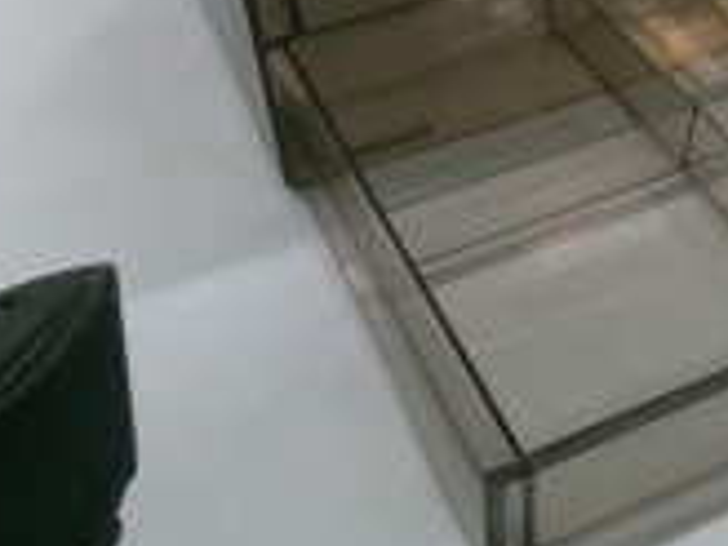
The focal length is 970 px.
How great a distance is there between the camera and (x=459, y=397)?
0.15m

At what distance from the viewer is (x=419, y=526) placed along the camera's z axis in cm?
16.2

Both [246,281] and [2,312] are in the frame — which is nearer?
[2,312]

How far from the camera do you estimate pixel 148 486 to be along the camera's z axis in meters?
0.17

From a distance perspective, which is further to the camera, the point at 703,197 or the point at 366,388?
the point at 703,197

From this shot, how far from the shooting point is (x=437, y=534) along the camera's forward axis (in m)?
0.16

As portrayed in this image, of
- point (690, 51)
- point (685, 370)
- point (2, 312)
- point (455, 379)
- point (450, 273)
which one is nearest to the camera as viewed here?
point (2, 312)

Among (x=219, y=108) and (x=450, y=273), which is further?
(x=219, y=108)

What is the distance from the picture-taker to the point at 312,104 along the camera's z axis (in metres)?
0.19

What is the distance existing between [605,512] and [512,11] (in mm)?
109

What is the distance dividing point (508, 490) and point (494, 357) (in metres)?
0.05

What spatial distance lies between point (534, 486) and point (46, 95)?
0.18 m

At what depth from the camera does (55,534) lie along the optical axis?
0.08 m

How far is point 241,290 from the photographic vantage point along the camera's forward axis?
0.665 feet

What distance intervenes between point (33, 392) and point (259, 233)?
0.14 m

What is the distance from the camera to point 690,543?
153mm

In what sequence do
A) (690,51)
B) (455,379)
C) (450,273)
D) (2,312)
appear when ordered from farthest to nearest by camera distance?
1. (690,51)
2. (450,273)
3. (455,379)
4. (2,312)

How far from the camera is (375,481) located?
0.17 meters

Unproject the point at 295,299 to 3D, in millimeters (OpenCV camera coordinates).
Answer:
(-14, 5, 200)

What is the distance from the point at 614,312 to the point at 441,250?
39 mm

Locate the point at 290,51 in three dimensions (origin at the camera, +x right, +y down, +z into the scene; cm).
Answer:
(-1.4, -4.5, 19.5)

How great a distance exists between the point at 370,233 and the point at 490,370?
3.4cm

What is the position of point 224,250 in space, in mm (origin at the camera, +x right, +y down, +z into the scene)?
(-30, -5, 211)
